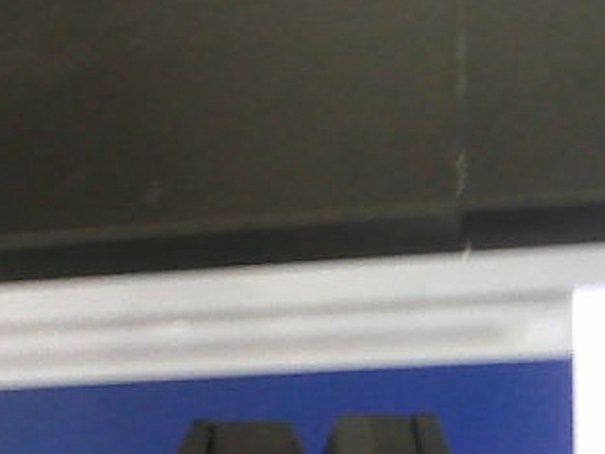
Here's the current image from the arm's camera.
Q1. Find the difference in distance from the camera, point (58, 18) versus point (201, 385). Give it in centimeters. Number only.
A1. 10.5

